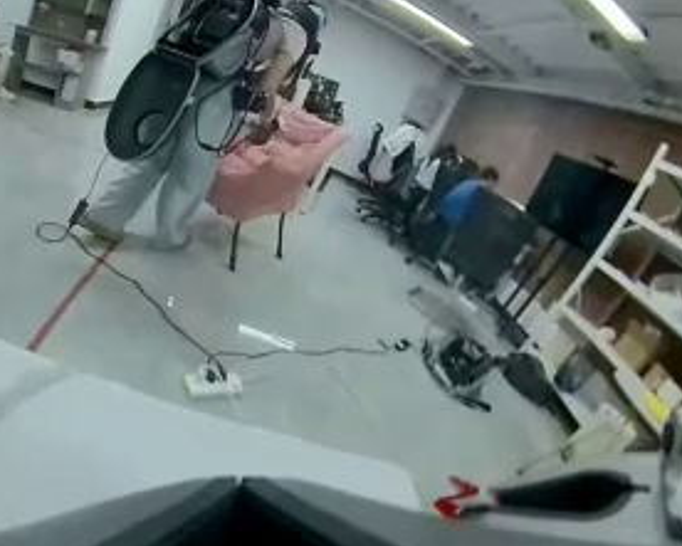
- what depth is the spot at (x=396, y=352) at
[meters] Reply in plain English.
- Maybe 2.03 metres.
- How far does the camera sit from the spot at (x=1, y=287)? [meters] Reply in plain English.
- Around 0.92 metres.
- In this image, which is closer: the spot at (x=562, y=310) or the spot at (x=63, y=151)? Reply in plain English.
- The spot at (x=63, y=151) is closer to the camera.
- What's the depth to the spot at (x=332, y=285)? [meters] Reply in plain English.
- I'd say 2.33 metres.
- What distance is the spot at (x=11, y=201) from the camera at? [meters] Reply in plain English.
- Approximately 1.31 metres.
- How far away does the spot at (x=265, y=102) sit from the point where this was shot? [meters] Reply in plain English.
- Maybe 1.50 metres.
- Estimate the true distance between the spot at (x=265, y=102) and the spot at (x=396, y=352). [meters] Reply in plain English.
- I get 1.41 metres.
